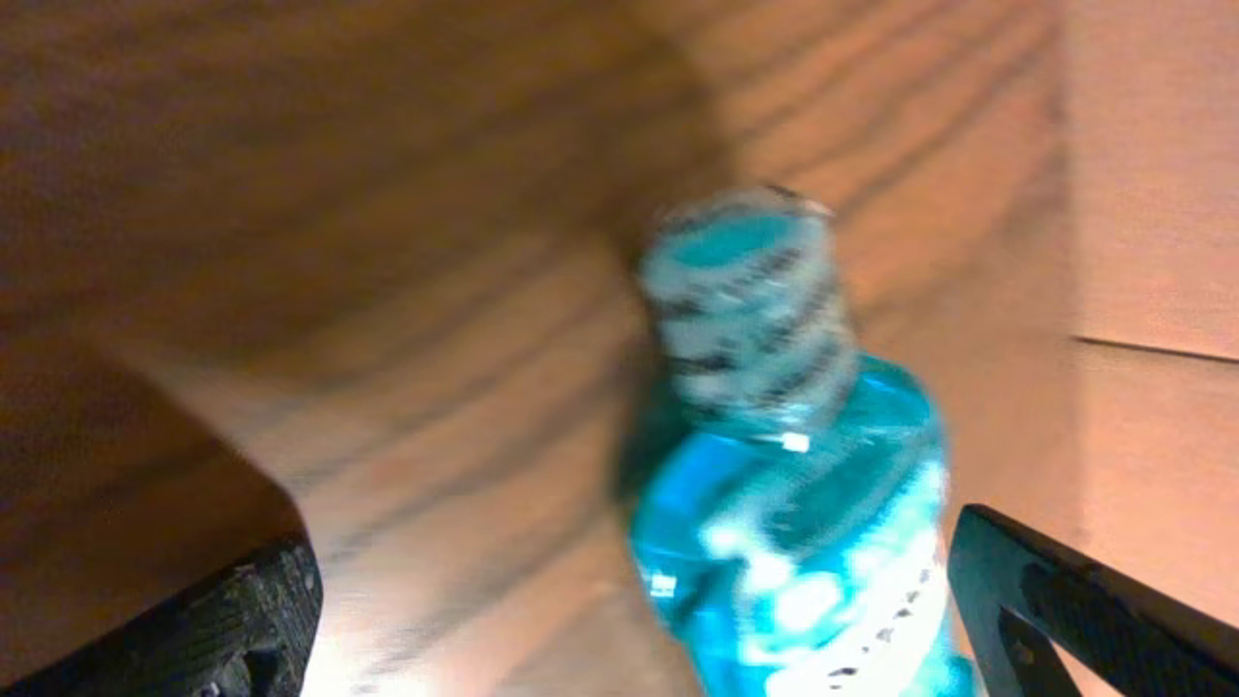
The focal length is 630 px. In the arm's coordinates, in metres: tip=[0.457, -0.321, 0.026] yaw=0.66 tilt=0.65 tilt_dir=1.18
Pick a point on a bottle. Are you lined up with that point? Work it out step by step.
Bottle: at (788, 550)
Spot straight below the gripper: (525, 512)
Error right in the image ≈ 0.037 m
Error up in the image ≈ -0.005 m
Image right, in the arm's axes = (cos(yaw), sin(yaw)) = (cos(0.66), sin(0.66)) = (0.790, 0.613)
Image up, in the arm's axes = (-sin(yaw), cos(yaw)) = (-0.613, 0.790)
Move = error right × image right + error up × image up = 0.037 × (0.790, 0.613) + (-0.005) × (-0.613, 0.790) = (0.032, 0.019) m
Target = tip + move = (0.457, -0.321) + (0.032, 0.019) = (0.489, -0.302) m
Length of the move = √(0.032² + 0.019²) = 0.037 m
Lined up (within 0.02 m)? 0.037 ≥ 0.02, so no
